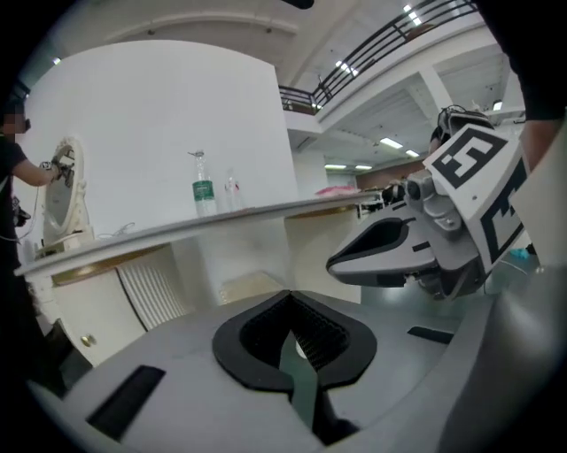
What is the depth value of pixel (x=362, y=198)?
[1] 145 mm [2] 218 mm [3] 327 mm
[3]
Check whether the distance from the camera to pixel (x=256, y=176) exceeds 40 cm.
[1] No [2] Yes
[2]
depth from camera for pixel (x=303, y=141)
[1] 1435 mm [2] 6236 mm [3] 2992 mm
[3]
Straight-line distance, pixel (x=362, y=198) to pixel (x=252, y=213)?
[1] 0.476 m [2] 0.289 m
[2]
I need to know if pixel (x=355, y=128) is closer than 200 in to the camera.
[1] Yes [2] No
[1]
